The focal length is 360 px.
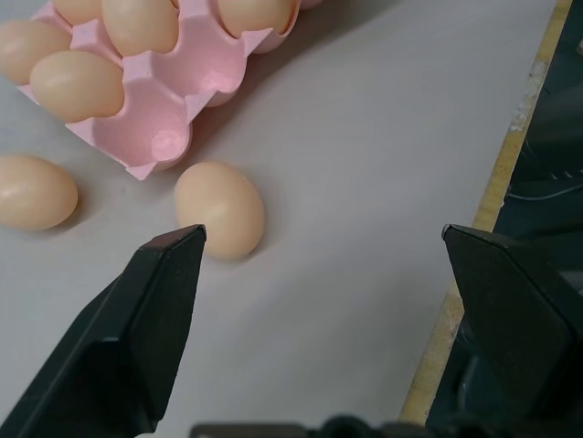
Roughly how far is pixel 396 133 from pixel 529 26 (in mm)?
111

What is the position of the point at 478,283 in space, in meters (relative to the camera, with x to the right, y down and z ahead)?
(0.045, 0.015, 0.086)

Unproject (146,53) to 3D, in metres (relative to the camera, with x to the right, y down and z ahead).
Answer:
(-0.076, -0.086, 0.186)

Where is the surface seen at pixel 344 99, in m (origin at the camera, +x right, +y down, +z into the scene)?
(0.030, -0.069, 0.207)

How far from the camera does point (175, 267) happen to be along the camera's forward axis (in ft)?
0.259

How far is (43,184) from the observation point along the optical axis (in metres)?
0.175

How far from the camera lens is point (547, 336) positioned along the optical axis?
63 mm

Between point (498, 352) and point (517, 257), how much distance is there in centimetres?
2.2

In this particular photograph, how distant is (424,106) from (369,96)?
3.1 centimetres

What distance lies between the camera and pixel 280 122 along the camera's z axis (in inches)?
8.10

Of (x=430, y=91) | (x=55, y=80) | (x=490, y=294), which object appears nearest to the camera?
(x=490, y=294)

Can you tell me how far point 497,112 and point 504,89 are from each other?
0.054ft

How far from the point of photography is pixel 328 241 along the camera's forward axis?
17.8cm

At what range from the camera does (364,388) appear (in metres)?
0.154

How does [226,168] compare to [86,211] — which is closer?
[226,168]

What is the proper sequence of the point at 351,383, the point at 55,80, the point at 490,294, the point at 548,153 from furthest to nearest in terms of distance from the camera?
the point at 548,153 → the point at 55,80 → the point at 351,383 → the point at 490,294

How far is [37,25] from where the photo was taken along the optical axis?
198mm

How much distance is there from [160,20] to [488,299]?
0.668ft

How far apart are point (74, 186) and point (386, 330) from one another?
0.172 m

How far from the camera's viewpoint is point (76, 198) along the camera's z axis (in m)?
0.188

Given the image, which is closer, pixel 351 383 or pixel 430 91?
pixel 351 383

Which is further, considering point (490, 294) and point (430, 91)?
point (430, 91)

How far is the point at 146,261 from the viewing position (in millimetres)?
73
